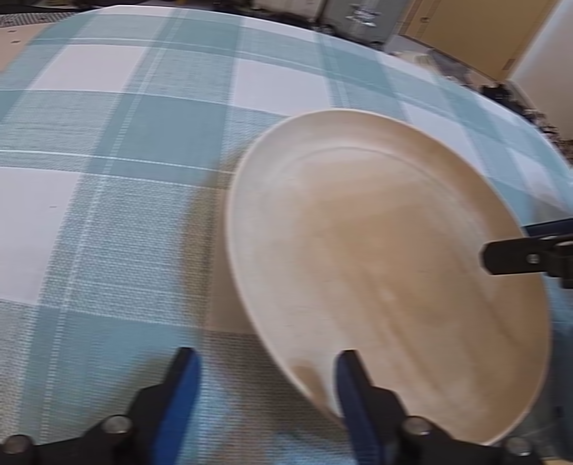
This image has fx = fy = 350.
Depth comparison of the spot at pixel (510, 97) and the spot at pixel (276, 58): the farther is the spot at pixel (510, 97).
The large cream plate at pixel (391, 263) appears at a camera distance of 7.1 inches.
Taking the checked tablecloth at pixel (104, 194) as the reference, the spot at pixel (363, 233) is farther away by 1.1 inches.
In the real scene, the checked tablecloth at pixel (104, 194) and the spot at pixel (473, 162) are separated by 11.3 inches, point to point.
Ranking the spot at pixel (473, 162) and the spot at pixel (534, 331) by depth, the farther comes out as the spot at pixel (473, 162).
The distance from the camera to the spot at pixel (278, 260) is 6.3 inches.
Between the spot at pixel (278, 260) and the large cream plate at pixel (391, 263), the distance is 2.5 inches.
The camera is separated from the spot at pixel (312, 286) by 6.3 inches.
